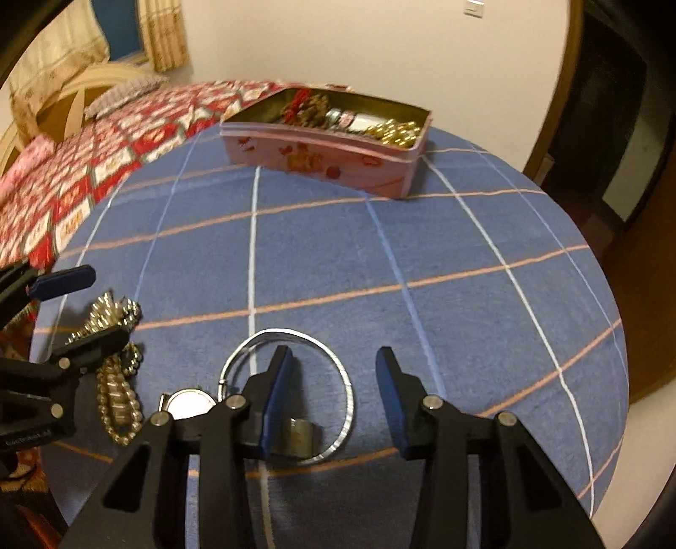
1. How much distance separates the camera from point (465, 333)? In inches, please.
The depth is 5.3 in.
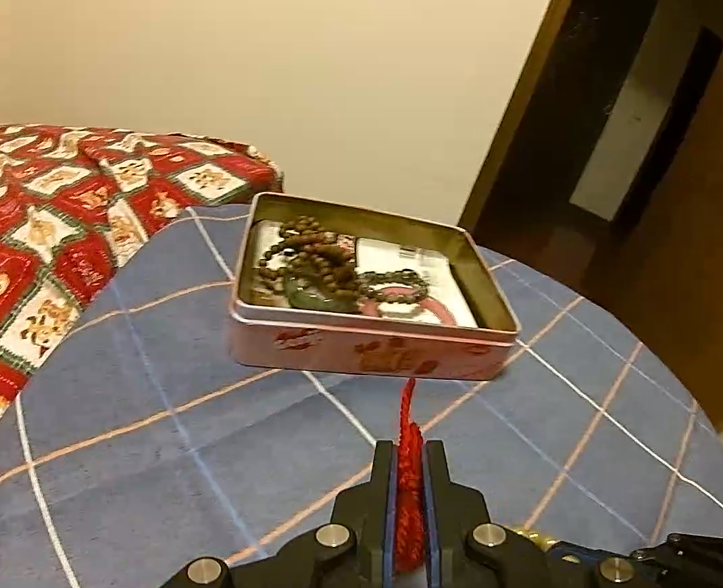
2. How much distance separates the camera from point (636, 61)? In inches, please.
The depth is 86.5 in.
